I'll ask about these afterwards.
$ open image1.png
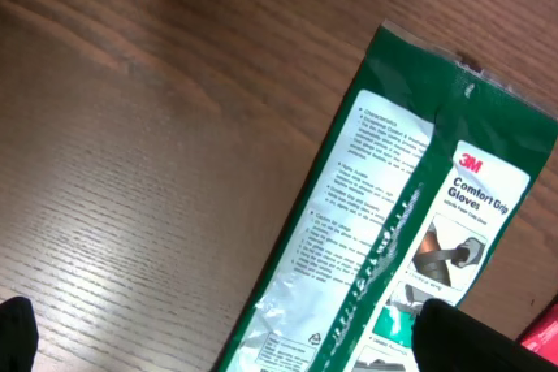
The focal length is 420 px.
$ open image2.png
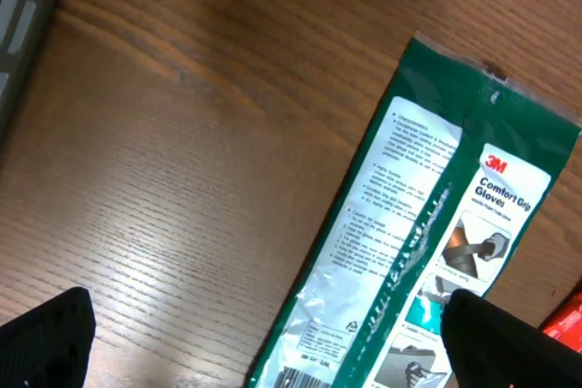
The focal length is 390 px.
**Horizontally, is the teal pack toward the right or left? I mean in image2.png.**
right

